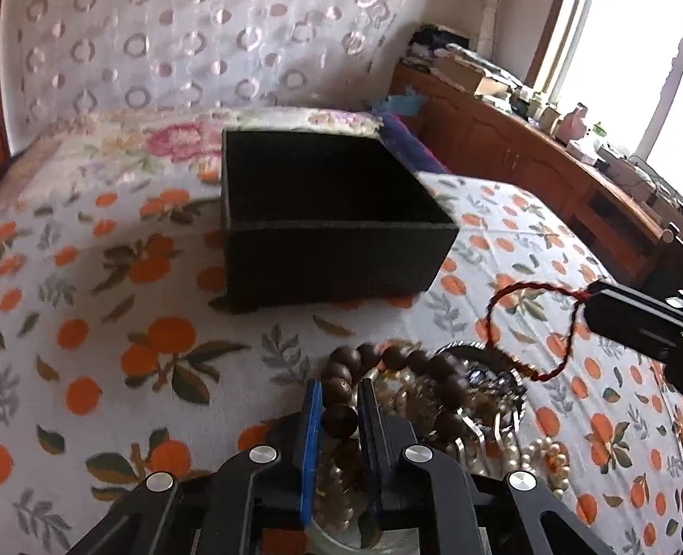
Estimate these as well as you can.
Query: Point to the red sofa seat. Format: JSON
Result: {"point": null}
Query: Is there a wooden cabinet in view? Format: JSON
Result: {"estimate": true}
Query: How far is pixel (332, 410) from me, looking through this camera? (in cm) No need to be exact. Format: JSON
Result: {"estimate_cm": 13}
